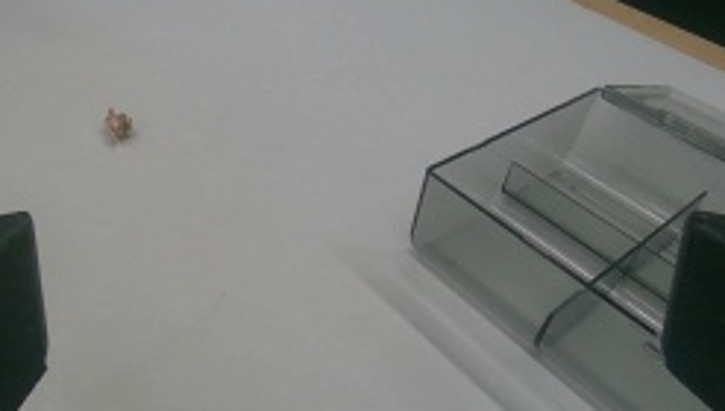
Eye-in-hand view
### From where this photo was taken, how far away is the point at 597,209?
0.306 m

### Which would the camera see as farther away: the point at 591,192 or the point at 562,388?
the point at 591,192

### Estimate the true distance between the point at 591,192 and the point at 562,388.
0.118 m

